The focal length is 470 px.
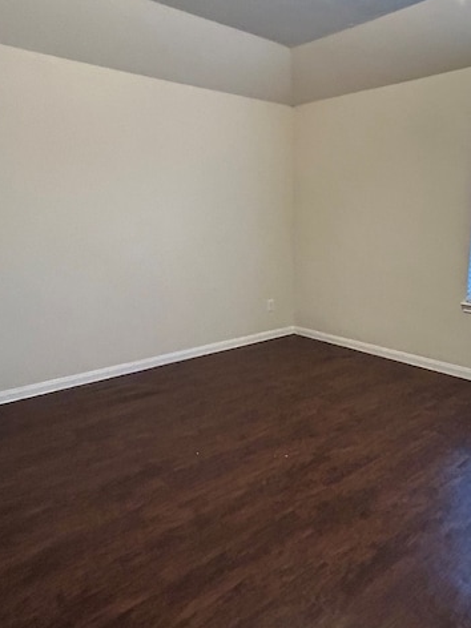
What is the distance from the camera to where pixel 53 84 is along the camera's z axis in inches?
139

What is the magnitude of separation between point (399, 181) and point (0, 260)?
3.11 meters

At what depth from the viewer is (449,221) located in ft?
11.9

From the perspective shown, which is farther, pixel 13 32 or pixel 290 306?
pixel 290 306

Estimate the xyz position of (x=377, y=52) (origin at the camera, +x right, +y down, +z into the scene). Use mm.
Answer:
(1090, -1960, 3532)

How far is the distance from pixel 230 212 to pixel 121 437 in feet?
7.81

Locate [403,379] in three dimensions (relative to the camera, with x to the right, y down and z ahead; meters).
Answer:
(1.38, 0.54, 3.66)

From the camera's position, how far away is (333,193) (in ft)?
14.8

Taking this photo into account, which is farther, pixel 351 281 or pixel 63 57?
pixel 351 281

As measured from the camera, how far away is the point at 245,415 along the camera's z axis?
3.17 metres

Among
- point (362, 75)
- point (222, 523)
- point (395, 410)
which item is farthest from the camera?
point (362, 75)

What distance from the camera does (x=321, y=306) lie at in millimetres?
4855

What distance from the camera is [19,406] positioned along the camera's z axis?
11.6 ft

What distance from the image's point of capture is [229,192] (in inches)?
176

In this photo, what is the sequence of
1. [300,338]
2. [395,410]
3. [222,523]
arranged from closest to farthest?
[222,523]
[395,410]
[300,338]

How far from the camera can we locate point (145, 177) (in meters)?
3.99

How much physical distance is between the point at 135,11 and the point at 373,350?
10.4 ft

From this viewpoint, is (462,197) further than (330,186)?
No

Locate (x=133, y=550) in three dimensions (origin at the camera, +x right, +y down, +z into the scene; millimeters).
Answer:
(-404, 982, 1995)

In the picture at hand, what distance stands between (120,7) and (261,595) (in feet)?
11.1

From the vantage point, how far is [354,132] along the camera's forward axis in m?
4.21

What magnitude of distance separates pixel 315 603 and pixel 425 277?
2923mm

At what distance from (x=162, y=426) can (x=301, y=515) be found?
126 cm
